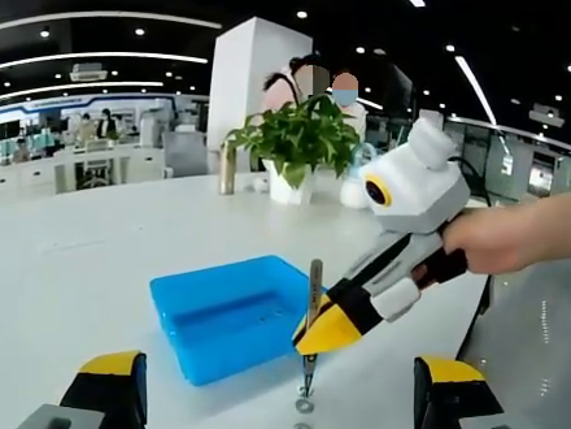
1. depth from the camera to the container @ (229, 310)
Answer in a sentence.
The depth at the container @ (229, 310) is 1.0 feet.
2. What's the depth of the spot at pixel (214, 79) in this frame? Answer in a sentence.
Looking through the camera, the spot at pixel (214, 79) is about 10.8 feet away.
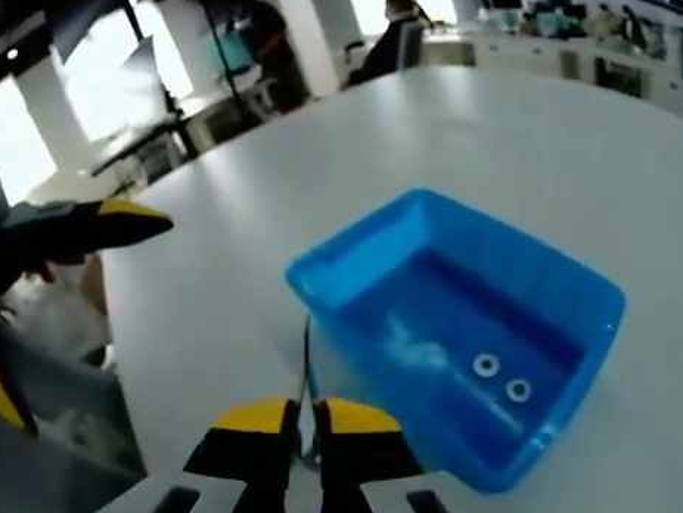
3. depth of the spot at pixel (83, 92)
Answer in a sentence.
The depth at the spot at pixel (83, 92) is 7.9 feet.
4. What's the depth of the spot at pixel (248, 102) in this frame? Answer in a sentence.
Looking through the camera, the spot at pixel (248, 102) is about 7.0 feet away.
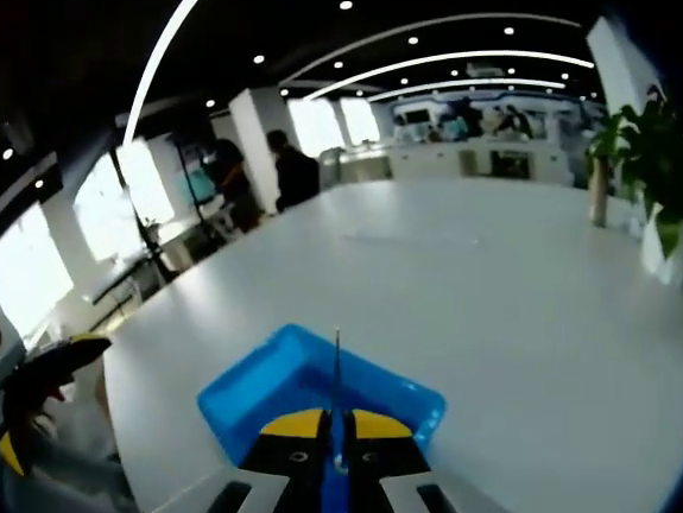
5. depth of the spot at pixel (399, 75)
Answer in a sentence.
The depth at the spot at pixel (399, 75) is 14.8 feet.
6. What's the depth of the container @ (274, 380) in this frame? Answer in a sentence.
Looking through the camera, the container @ (274, 380) is about 0.7 feet away.
